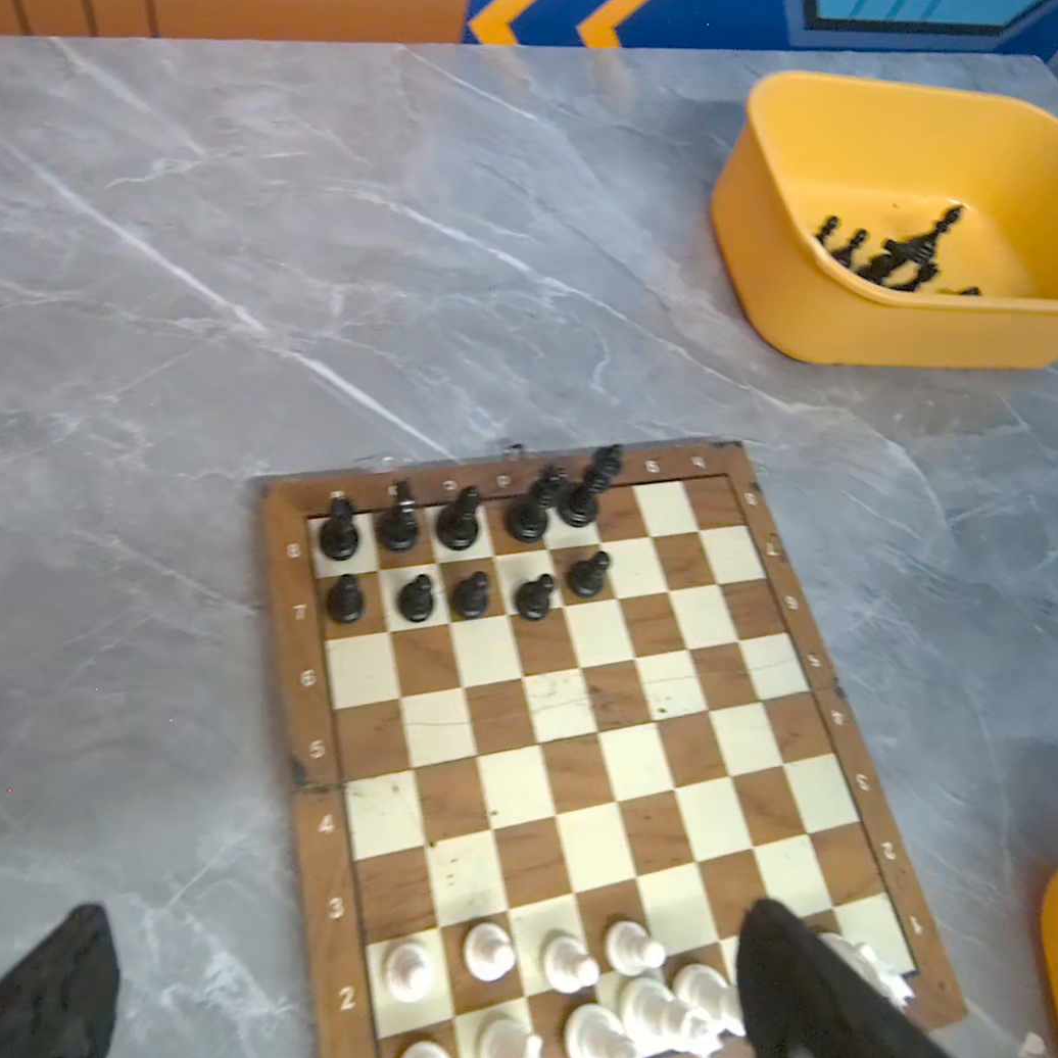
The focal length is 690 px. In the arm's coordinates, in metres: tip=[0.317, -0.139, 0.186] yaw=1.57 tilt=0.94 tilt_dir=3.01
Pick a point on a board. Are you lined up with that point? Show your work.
Board: pixel (602, 764)
Spot straight below the gripper: (341, 931)
Gap right in the image ≈ 0.100 m
Gap up in the image ≈ 0.054 m
Image right, in the arm's axes = (cos(yaw), sin(yaw)) = (cos(1.57), sin(1.57)) = (0.001, 1.000)
Image up, in the arm's axes = (-sin(yaw), cos(yaw)) = (-1.000, 0.001)
Move = gap right × image right + gap up × image up = 0.100 × (0.001, 1.000) + 0.054 × (-1.000, 0.001) = (-0.054, 0.100) m
Target = tip + move = (0.317, -0.139) + (-0.054, 0.100) = (0.263, -0.039) m
Distance to move = √((-0.054)² + 0.100²) = 0.114 m
Lined up (within 0.02 m)? 0.114 ≥ 0.02, so no
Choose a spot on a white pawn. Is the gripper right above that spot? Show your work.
White pawn: pixel (602, 1054)
Spot straight below the gripper: (341, 931)
Gap right in the image ≈ 0.083 m
Gap up in the image ≈ -0.033 m
Image right, in the arm's axes = (cos(yaw), sin(yaw)) = (cos(1.57), sin(1.57)) = (0.001, 1.000)
Image up, in the arm's axes = (-sin(yaw), cos(yaw)) = (-1.000, 0.001)
Move = gap right × image right + gap up × image up = 0.083 × (0.001, 1.000) + (-0.033) × (-1.000, 0.001) = (0.033, 0.083) m
Target = tip + move = (0.317, -0.139) + (0.033, 0.083) = (0.350, -0.056) m
Distance to move = √(0.033² + 0.083²) = 0.089 m
Lined up (within 0.02 m)? 0.089 ≥ 0.02, so no
